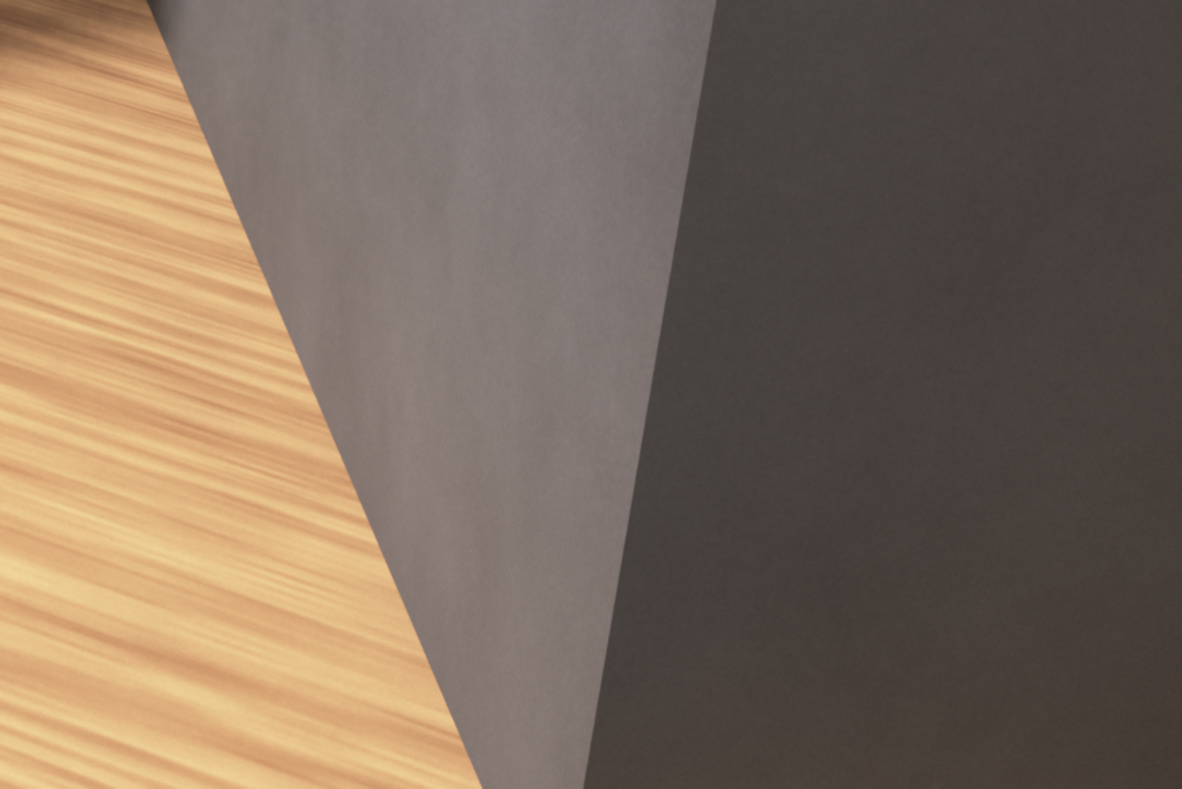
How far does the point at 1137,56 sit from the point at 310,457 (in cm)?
20.1

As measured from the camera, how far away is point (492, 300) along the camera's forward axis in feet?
1.15

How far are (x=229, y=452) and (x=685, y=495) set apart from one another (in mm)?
161

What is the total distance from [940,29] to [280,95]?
232mm

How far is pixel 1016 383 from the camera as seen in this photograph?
0.31 meters

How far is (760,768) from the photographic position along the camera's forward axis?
32.6cm

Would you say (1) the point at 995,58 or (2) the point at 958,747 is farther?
(2) the point at 958,747

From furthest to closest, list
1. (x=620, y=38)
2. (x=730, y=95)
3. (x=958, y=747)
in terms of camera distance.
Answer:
(x=958, y=747) → (x=620, y=38) → (x=730, y=95)

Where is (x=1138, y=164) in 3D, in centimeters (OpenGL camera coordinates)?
(6.8, 2.8, -29.5)

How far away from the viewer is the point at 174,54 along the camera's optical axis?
1.966 feet

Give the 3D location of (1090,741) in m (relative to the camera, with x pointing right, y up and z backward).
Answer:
(0.072, -0.050, -0.344)

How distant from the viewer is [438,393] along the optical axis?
0.38 meters

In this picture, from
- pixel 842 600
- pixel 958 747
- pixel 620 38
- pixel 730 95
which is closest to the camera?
pixel 730 95

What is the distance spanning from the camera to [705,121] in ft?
0.90

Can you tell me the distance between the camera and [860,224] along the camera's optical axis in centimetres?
28.7

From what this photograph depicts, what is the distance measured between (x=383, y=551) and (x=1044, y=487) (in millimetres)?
139

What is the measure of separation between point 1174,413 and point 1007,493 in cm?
2.5

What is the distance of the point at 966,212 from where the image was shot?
0.29 metres

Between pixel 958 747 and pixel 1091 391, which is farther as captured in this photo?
pixel 958 747

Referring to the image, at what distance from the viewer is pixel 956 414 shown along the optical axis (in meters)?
0.31

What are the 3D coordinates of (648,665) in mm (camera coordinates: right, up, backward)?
(8, -35, -311)

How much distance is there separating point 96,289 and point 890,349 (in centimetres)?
23.7

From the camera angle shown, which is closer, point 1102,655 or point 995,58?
point 995,58
